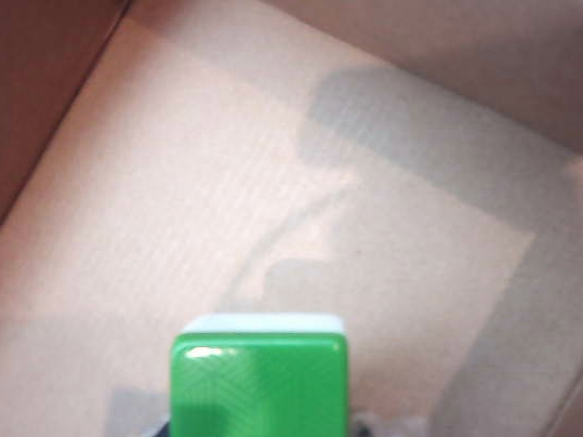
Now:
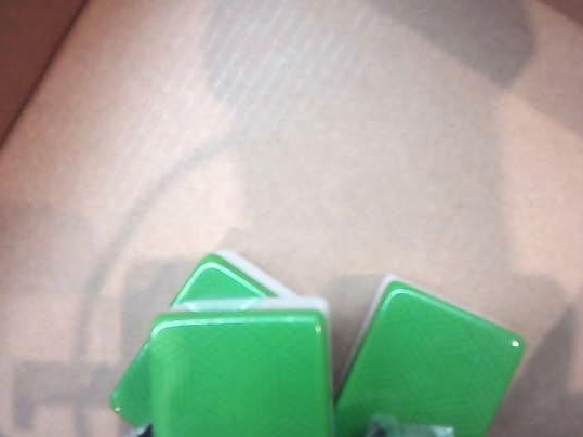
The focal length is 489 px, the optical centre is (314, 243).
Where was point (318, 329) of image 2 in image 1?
moved
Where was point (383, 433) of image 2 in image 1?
on the gripper
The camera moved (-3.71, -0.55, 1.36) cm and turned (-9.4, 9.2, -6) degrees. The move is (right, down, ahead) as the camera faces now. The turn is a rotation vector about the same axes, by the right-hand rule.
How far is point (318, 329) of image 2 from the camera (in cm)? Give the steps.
Match in image 1: it moved, so can't triangulate
Depth by eye ≈ 8.3 cm
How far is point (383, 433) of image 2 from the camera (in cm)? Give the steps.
Match in image 1: it moves with the camera, so can't triangulate
Depth by eye ≈ 9.2 cm
